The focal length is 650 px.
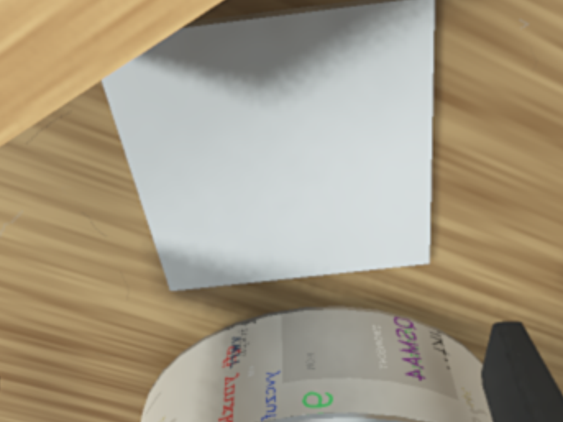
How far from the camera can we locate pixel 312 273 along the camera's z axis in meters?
0.127

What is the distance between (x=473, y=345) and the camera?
143mm

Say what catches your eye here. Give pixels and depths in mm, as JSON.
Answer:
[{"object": "tile", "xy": [284, 142], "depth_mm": 110}]

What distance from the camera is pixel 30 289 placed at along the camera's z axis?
0.132 m

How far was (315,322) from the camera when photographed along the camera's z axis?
0.414 feet

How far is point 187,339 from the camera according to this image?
14.1 cm

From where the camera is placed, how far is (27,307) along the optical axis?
0.135m

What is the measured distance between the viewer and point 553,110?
4.31 inches

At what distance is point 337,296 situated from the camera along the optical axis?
13.4 cm
